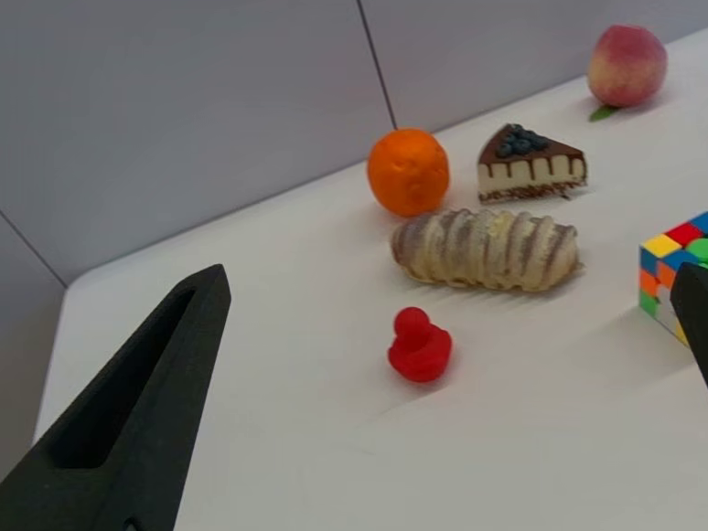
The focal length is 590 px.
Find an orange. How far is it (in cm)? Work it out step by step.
Position in the image: (407, 158)
Edge pixels: (370, 181), (447, 162)
Apparent size = √((447 − 370)² + (181 − 162)²) = 79 px
Actual size ≈ 7.0 cm
Depth = focal length × actual size ÷ apparent size = 590 × 7.0 ÷ 79 = 52.3 cm
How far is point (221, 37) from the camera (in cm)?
54.2
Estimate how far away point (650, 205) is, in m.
0.486
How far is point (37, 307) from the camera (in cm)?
63.9
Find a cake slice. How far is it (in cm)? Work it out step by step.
Position in the image: (533, 167)
Edge pixels: (478, 166), (583, 154)
Apparent size = √((583 − 478)² + (166 − 154)²) = 106 px
Actual size ≈ 8.9 cm
Depth = focal length × actual size ÷ apparent size = 590 × 8.9 ÷ 106 = 49.5 cm
